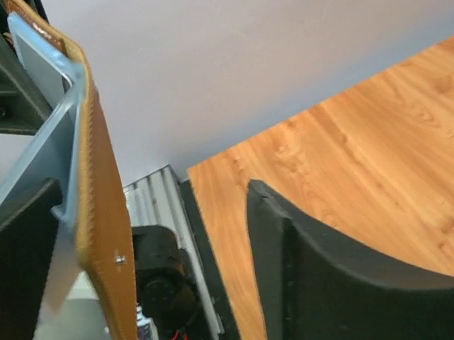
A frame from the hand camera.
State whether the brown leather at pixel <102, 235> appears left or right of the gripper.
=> left
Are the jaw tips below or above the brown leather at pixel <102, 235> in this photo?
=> above
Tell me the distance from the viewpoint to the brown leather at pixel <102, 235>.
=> about 12.8 cm
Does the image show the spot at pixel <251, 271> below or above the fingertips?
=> below
